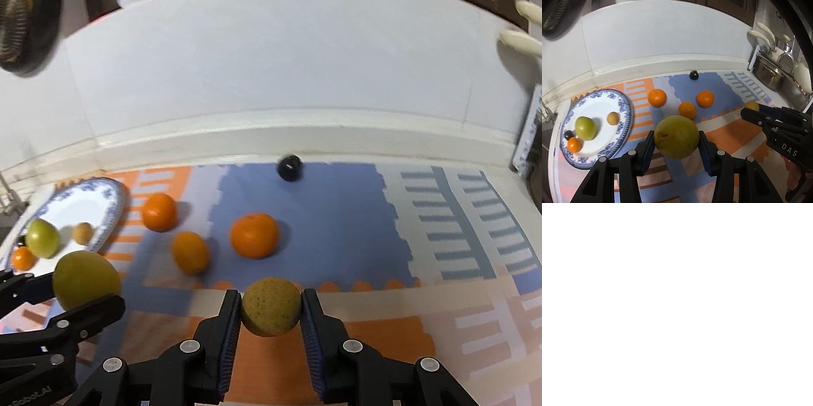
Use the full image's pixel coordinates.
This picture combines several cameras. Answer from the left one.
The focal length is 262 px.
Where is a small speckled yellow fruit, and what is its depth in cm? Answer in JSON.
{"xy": [271, 306], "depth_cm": 10.3}
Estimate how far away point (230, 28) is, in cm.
23.9
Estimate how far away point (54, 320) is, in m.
0.093
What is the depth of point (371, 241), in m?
0.227
